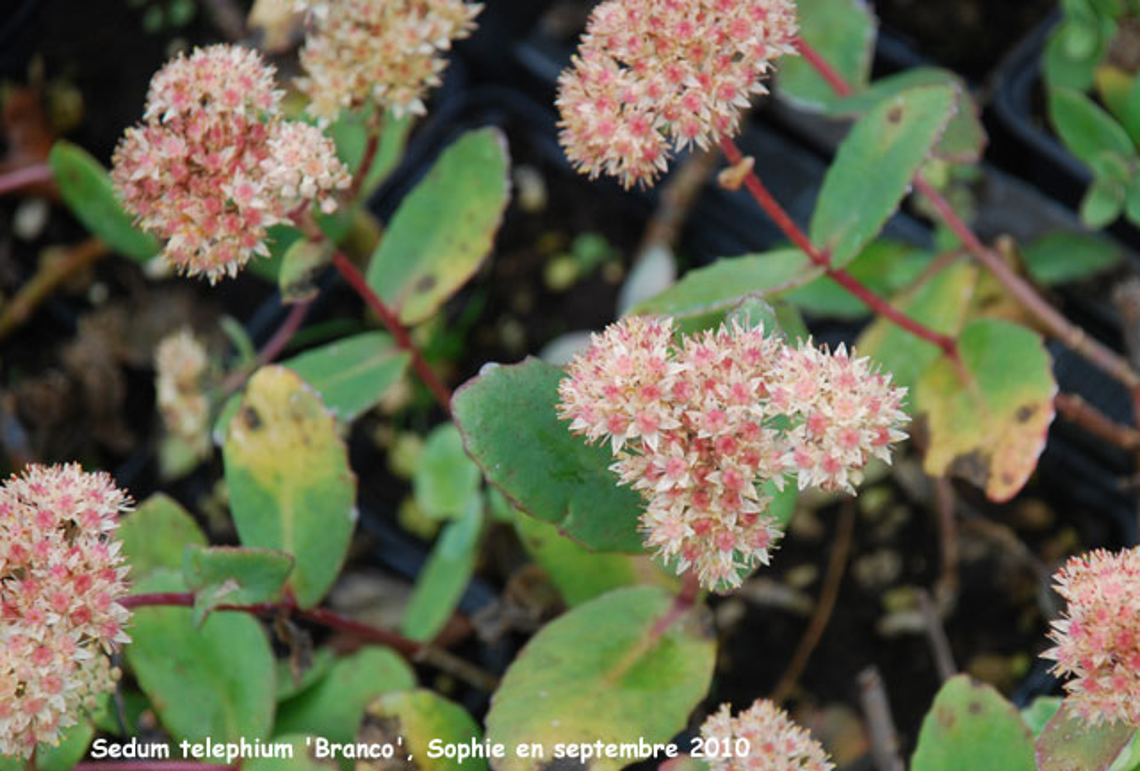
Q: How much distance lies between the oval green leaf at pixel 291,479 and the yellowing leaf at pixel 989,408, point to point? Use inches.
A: 5.1 inches
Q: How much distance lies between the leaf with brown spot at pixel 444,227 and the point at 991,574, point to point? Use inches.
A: 5.9 inches
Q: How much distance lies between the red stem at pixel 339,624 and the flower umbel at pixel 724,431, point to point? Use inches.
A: 4.0 inches
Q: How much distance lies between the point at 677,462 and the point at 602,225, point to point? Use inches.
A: 7.7 inches
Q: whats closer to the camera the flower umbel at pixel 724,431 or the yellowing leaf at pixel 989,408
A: the flower umbel
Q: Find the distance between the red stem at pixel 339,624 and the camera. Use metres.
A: 0.354 metres
